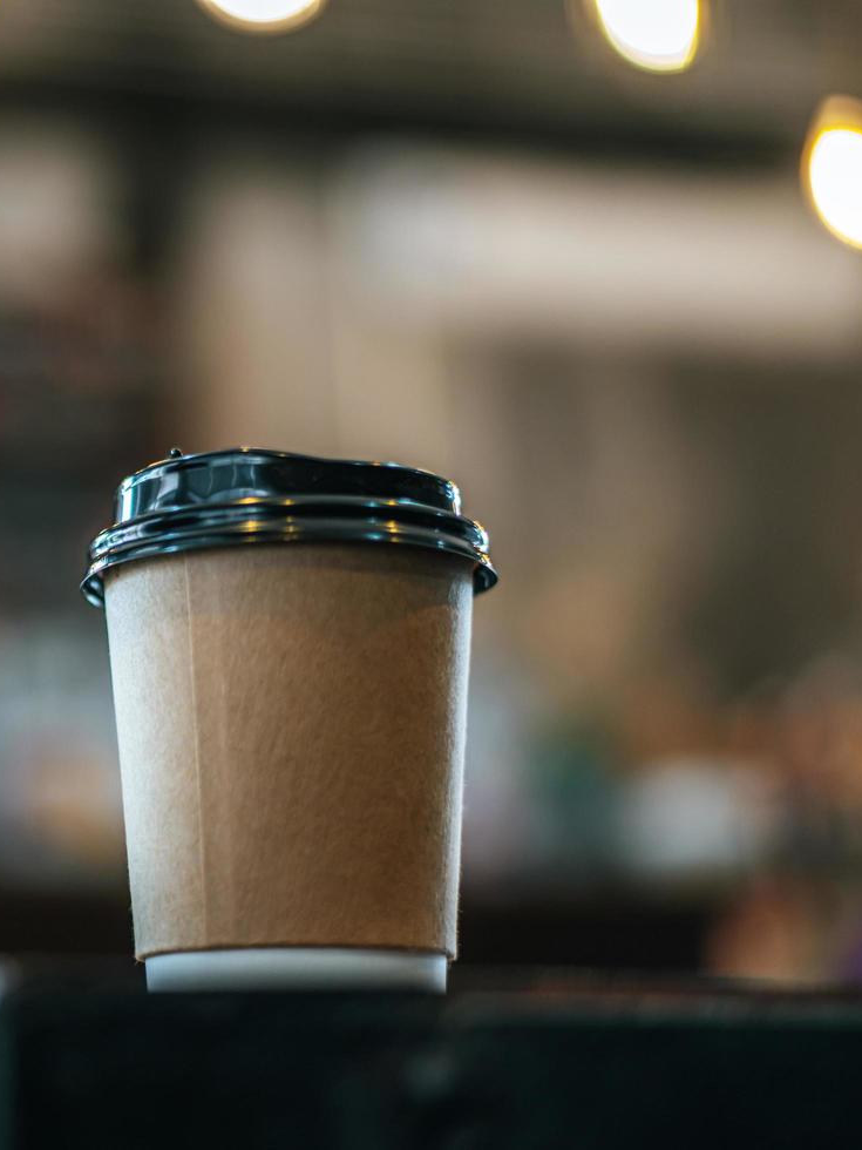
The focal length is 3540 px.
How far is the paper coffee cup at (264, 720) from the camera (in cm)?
71.4
